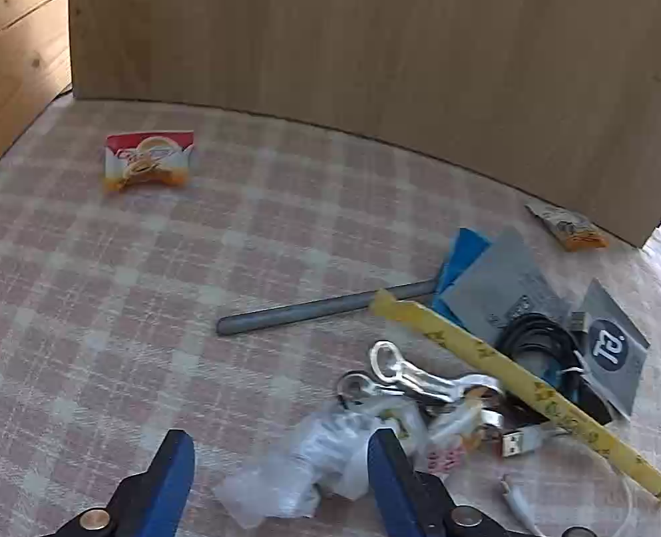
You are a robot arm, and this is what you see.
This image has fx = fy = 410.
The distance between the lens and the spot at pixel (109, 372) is 16.4 cm.
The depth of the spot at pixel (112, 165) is 22.9 cm.
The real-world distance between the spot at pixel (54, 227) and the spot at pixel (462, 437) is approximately 24.6 cm.
